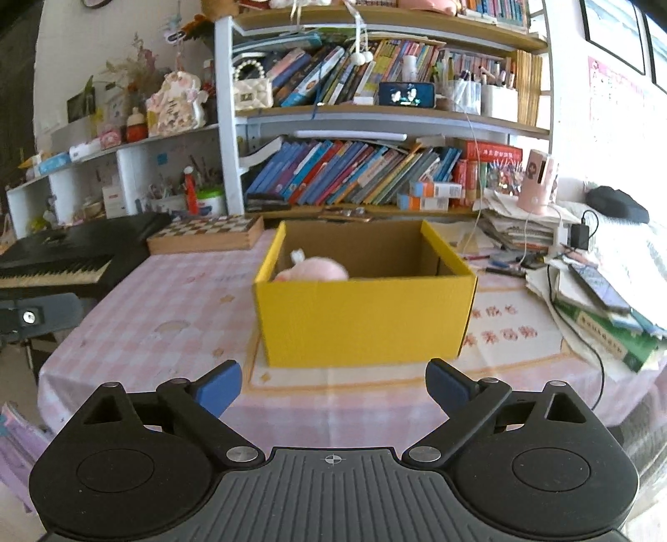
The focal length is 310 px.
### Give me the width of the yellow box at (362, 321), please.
I'd estimate 23.6 centimetres.

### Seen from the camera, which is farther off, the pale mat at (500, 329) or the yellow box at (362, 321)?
It's the pale mat.

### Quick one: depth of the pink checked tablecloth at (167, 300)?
The depth is 50.6 centimetres.

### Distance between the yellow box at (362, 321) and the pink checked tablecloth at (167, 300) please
It's about 37.6 centimetres.

